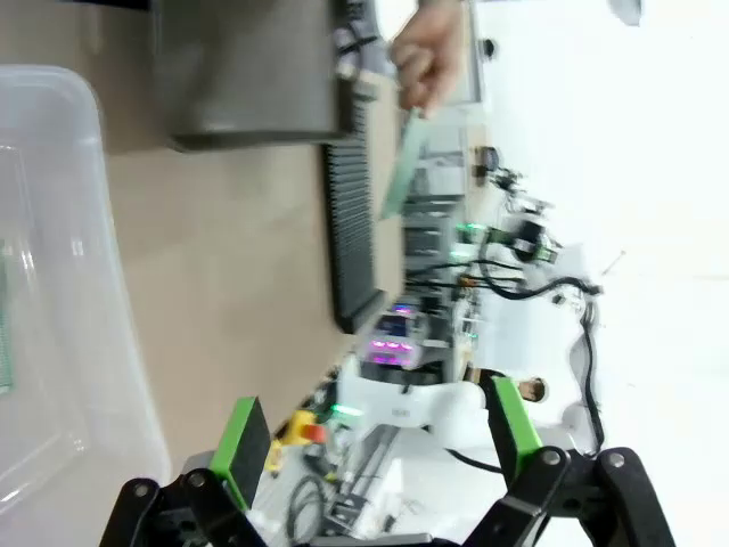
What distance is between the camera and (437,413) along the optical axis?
1015mm

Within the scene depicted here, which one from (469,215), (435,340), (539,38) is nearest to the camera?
(469,215)

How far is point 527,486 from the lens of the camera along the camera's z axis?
9.2 cm

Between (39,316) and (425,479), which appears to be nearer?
(39,316)

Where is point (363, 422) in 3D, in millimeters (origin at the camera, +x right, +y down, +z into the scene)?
(-23, 349, 1075)

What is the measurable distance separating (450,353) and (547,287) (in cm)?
204.0

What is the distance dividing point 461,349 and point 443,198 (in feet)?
4.161

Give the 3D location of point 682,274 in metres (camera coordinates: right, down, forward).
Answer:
(3.415, -0.210, 3.623)

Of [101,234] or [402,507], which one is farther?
[402,507]

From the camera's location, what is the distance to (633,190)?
3.602 meters

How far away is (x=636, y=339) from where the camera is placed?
161.20 inches

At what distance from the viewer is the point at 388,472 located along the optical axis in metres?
1.365

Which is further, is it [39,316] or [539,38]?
[539,38]

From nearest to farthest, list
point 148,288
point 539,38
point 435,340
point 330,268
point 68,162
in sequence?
point 68,162, point 148,288, point 330,268, point 435,340, point 539,38

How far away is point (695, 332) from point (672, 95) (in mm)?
2662

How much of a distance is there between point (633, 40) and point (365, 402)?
4.371 metres

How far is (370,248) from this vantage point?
0.892 m

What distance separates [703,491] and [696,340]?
1.909 metres

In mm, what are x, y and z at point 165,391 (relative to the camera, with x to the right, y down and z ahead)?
(-228, 108, 405)

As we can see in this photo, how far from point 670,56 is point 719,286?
2.550 m

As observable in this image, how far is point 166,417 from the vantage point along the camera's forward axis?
0.406 meters

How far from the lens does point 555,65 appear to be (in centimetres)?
345.8

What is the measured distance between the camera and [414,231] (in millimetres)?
2786
